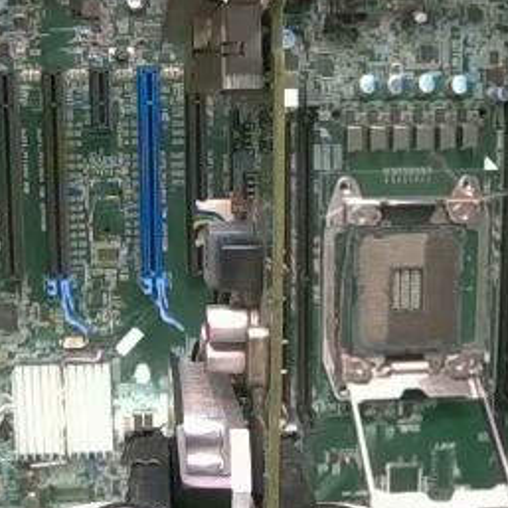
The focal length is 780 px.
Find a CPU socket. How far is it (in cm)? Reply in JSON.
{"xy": [402, 259], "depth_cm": 35.1}
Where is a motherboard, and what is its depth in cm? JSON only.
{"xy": [85, 194], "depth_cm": 34.3}
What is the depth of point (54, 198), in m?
0.341
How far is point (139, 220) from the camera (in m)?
0.345
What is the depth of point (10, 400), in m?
0.352
